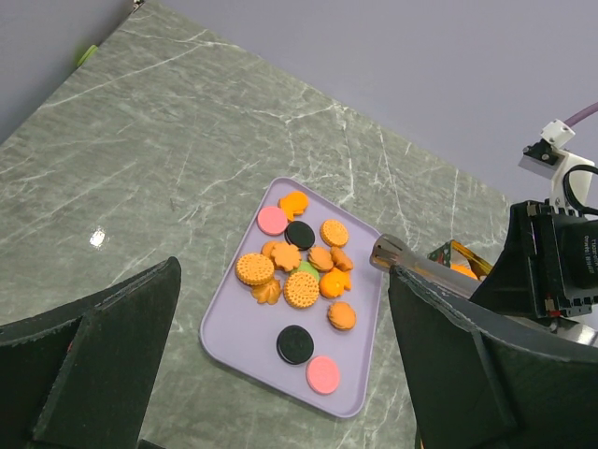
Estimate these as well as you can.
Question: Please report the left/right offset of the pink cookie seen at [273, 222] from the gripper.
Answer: 3.3 cm to the left.

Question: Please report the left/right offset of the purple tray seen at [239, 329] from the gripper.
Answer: 6.4 cm to the left.

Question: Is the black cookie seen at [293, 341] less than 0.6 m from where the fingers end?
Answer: yep

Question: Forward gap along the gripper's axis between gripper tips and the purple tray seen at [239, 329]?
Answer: Estimated 9.8 cm.

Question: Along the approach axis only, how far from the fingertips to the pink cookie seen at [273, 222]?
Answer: The pink cookie seen at [273, 222]: 25.9 cm.

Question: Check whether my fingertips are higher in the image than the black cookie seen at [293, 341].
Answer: Yep.

